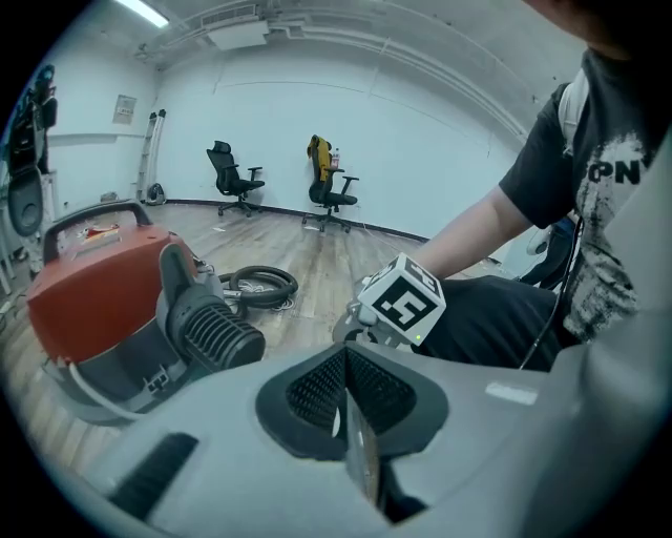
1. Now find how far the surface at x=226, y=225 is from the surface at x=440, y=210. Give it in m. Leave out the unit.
3.25
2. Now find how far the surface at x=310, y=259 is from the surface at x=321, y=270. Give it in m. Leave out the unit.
0.18
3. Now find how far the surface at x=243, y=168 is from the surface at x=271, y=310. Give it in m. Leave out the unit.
2.59
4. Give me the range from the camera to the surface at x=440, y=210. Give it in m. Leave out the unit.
2.51
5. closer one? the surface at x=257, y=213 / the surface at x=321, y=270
surface at x=321, y=270
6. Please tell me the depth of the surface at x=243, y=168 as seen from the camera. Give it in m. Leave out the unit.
2.06
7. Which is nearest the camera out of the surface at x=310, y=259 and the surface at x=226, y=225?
surface at x=310, y=259
